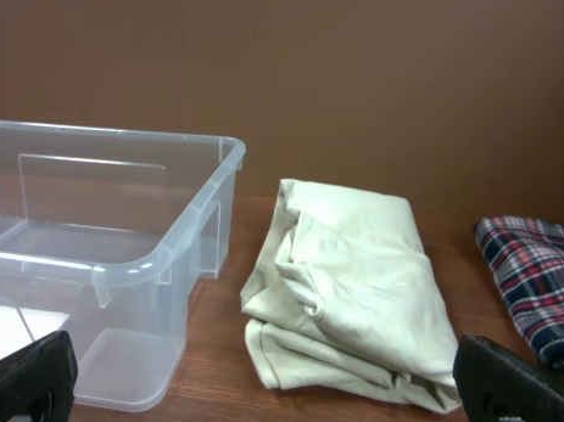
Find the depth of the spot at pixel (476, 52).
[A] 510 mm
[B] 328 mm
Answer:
[A] 510 mm
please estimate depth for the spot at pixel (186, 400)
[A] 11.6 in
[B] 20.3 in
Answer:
[A] 11.6 in
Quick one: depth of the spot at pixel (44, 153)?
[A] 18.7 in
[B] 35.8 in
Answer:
[A] 18.7 in
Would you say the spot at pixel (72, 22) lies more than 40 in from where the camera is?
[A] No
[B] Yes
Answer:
[A] No
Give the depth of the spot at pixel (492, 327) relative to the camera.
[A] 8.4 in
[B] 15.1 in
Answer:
[B] 15.1 in
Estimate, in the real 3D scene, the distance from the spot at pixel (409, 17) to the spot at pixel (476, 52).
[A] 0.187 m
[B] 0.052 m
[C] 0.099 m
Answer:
[C] 0.099 m
